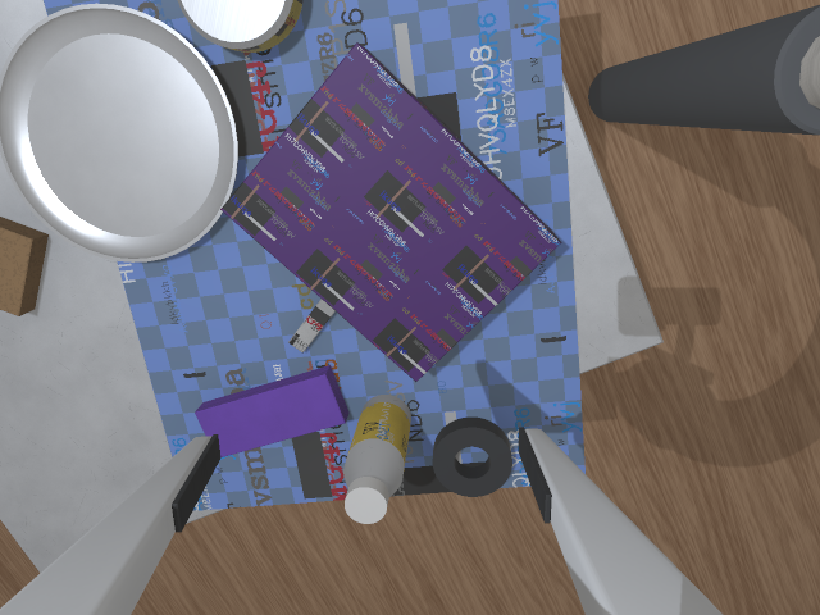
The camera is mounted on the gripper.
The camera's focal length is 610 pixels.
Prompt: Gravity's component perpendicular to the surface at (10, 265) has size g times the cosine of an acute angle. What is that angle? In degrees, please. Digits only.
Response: 0

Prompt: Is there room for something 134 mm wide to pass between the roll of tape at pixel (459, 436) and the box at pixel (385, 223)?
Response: No.

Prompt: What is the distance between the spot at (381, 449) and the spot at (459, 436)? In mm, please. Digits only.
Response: 96

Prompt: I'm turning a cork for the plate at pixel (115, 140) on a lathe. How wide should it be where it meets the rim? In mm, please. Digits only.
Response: 188

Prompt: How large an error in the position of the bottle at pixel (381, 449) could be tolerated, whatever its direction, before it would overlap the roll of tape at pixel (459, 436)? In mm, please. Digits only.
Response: 26

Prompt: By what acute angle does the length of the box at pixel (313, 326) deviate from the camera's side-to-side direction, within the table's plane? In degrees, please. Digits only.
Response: 52

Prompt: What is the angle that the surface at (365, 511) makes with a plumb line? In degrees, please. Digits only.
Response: 90

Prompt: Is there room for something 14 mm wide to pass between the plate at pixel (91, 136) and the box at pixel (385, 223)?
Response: No.

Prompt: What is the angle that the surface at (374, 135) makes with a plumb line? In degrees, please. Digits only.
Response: 90

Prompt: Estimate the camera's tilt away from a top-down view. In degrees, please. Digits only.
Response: 18

